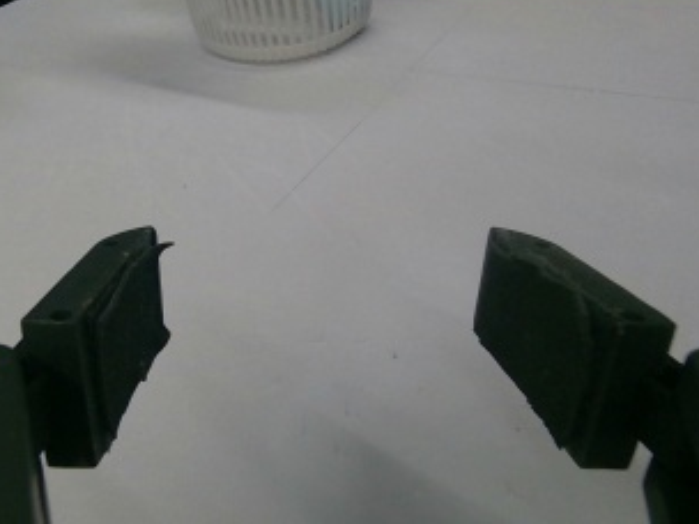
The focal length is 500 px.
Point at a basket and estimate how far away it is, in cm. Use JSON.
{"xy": [272, 17], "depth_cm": 29.0}
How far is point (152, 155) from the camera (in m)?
0.261
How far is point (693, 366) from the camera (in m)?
0.063
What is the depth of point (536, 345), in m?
0.082
